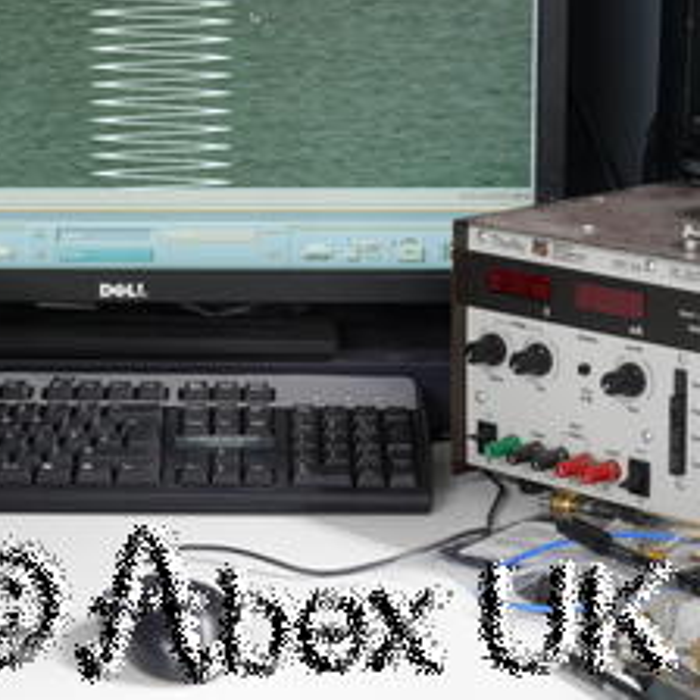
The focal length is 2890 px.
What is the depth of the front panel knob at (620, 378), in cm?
166.8
